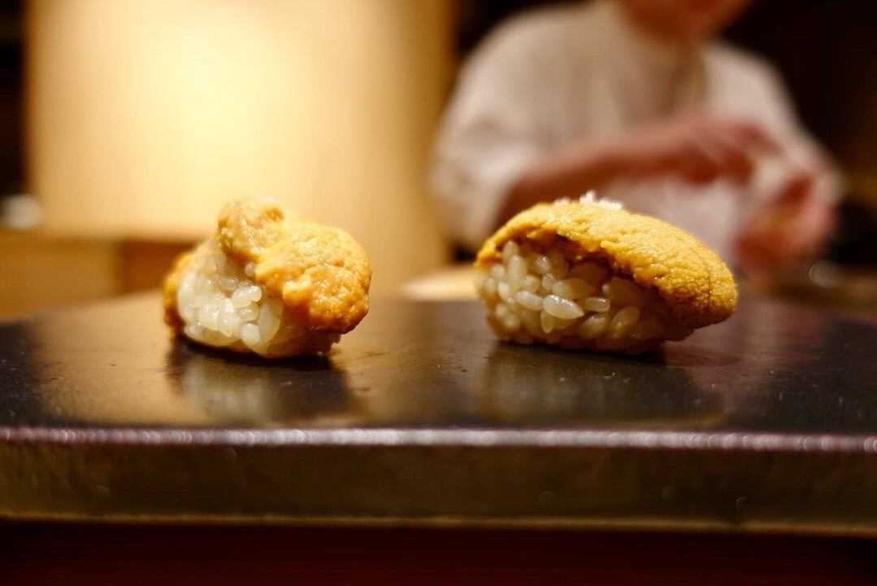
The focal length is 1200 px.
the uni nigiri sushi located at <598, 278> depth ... 11 inches
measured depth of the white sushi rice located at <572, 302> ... 11 inches
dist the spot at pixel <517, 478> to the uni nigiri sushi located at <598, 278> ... 3 inches
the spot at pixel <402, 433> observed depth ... 8 inches
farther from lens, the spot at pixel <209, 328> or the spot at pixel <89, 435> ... the spot at pixel <209, 328>
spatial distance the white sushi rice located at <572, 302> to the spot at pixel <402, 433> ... 3 inches
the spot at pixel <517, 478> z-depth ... 8 inches
